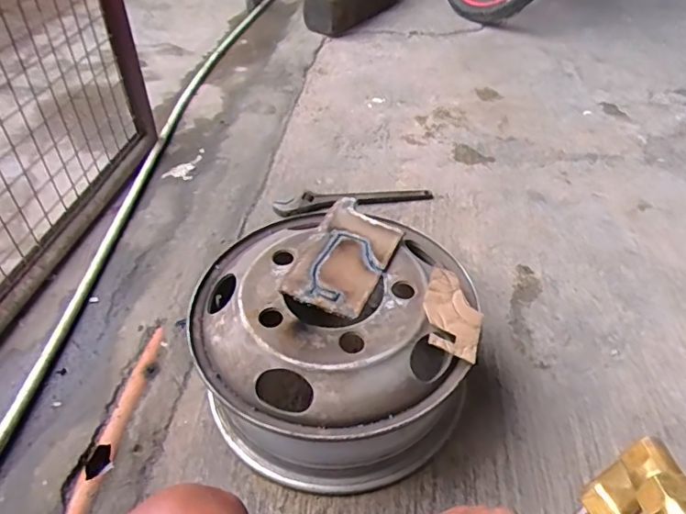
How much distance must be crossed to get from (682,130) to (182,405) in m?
1.606

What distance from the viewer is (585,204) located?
4.270 feet

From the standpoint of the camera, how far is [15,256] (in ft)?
3.510

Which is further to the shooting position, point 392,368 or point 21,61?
point 21,61

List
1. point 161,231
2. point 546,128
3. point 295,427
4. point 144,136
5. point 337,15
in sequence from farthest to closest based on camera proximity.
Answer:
point 337,15
point 546,128
point 144,136
point 161,231
point 295,427

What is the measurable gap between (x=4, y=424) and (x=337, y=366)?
1.887 ft

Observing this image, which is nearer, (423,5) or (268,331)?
(268,331)

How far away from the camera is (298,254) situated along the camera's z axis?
82.8cm

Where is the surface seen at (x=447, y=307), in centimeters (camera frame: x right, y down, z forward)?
(15.1, 7.4, 75.5)

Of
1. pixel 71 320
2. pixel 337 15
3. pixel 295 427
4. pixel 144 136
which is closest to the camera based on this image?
pixel 295 427

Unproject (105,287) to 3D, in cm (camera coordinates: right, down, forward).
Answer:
(-48.9, 6.3, 107.1)

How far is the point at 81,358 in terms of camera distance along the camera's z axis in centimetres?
94.2

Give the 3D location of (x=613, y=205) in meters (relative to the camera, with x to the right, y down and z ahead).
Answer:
(0.674, -0.129, 1.302)

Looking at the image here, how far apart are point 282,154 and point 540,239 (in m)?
0.721

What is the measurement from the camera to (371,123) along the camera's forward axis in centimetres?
160.3

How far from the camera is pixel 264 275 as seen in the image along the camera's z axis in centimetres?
79.3

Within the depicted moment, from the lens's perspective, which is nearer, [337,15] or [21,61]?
[21,61]

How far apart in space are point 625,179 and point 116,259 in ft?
4.222

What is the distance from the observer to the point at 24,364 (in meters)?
0.939

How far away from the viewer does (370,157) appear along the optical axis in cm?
144.8

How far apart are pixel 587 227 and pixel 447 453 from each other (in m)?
0.714

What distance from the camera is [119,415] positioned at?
33.16 inches

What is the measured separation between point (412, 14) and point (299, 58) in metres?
0.729
